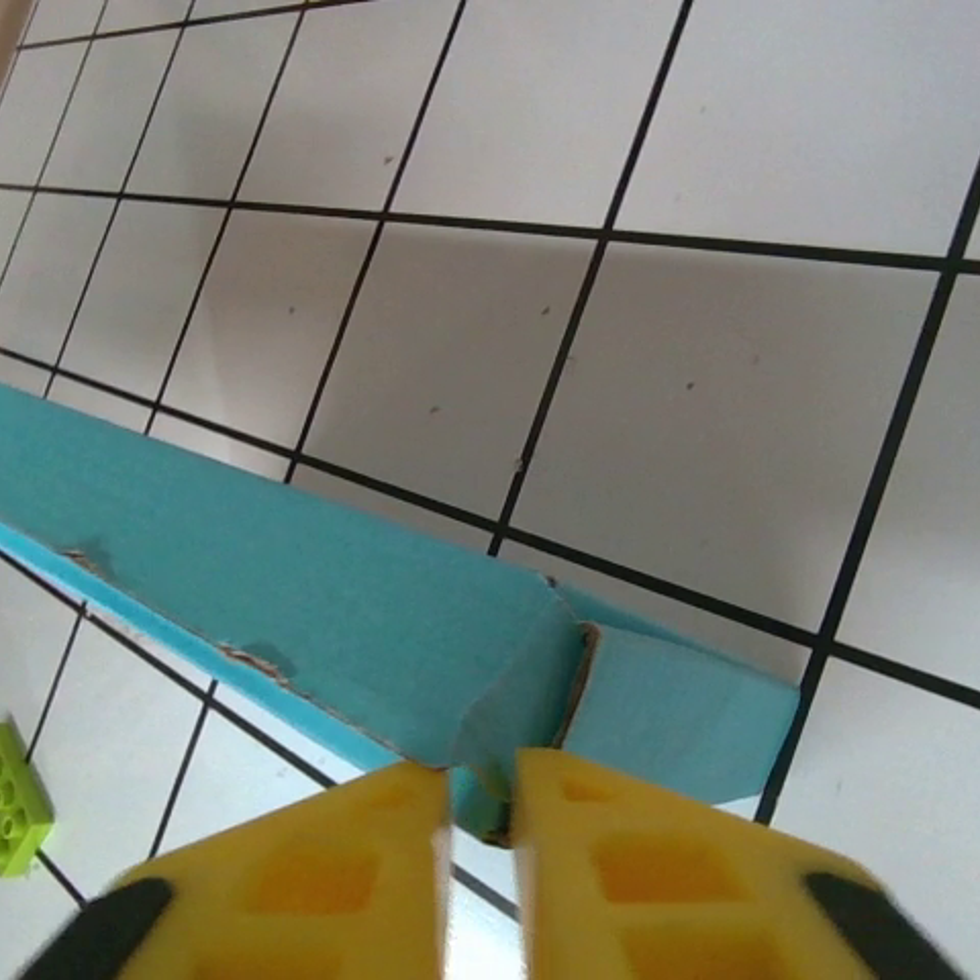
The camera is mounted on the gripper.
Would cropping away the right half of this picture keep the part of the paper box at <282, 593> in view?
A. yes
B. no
A

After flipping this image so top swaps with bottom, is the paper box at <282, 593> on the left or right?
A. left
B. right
A

